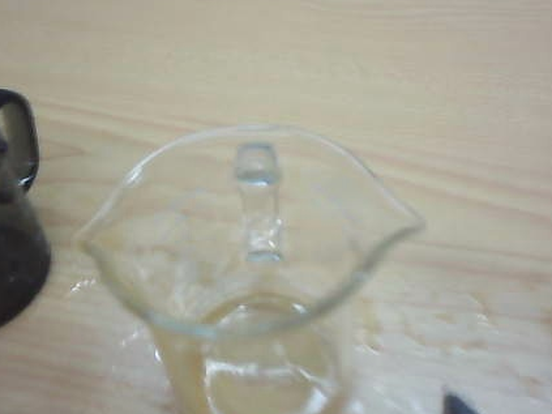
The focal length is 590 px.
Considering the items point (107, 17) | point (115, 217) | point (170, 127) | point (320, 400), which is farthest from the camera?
point (107, 17)

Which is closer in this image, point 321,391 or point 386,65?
point 321,391

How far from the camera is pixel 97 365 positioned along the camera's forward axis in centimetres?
17.0

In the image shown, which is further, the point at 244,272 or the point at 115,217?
the point at 115,217

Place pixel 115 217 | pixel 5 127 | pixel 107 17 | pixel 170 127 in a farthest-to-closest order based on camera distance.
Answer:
pixel 107 17 > pixel 170 127 > pixel 115 217 > pixel 5 127

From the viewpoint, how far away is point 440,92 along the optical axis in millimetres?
252

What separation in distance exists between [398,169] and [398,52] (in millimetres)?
81

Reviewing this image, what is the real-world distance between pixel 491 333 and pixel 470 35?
0.165 m

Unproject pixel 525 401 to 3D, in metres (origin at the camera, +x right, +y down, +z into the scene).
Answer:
(0.064, 0.049, 0.156)

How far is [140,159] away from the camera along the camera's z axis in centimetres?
23.2

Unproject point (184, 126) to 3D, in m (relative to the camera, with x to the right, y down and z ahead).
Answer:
(-0.038, -0.034, 0.245)

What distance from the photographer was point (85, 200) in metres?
0.218

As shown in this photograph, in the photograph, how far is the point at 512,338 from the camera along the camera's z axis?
0.169 m

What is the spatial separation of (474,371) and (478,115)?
0.375 ft

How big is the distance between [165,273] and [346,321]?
0.060m

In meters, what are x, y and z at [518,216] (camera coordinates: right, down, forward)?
(0.081, 0.003, 0.201)

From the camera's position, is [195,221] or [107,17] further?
[107,17]

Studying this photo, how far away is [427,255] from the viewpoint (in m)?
0.191

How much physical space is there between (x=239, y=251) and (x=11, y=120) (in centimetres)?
8.5

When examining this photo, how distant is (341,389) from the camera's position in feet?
0.528

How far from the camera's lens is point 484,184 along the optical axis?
21.2 centimetres

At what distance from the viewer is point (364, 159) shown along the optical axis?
0.737 feet
